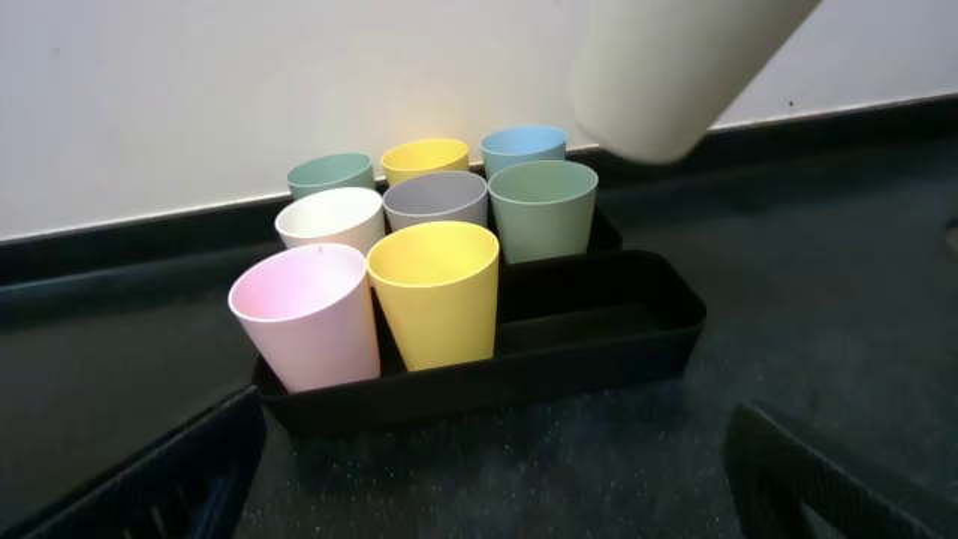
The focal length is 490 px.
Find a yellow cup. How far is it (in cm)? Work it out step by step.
Pixel: (436, 292)
Opposite edges: (380, 304), (497, 284)
Span in pixels = √((497 - 380)² + (304 - 284)²) = 119 px
Actual span ≈ 6.6 cm
Distance from the camera = focal length · actual span / span in pixels = 490 · 6.6 / 119 = 27.2 cm
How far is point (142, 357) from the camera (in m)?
0.389
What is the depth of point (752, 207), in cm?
47.2
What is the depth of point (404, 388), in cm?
27.2
